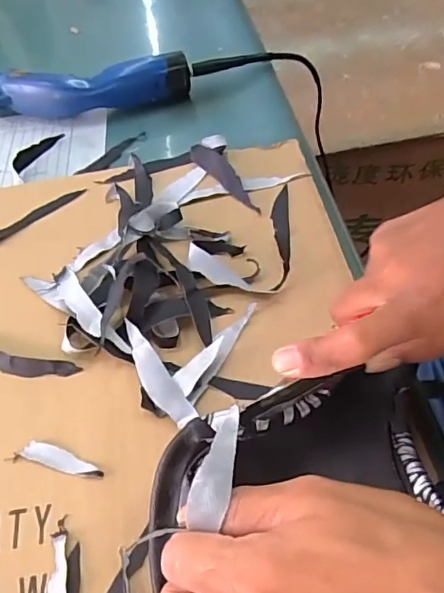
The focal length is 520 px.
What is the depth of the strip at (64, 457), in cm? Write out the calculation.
Edge pixels: (21, 449), (103, 475)
True size ~ 4.9 cm
Size in the image = sqrt((103 - 21)**2 + (475 - 449)**2) = 86 px
Distance from the camera = focal length * true size / size in the image = 520 * 4.9 / 86 = 29.6 cm
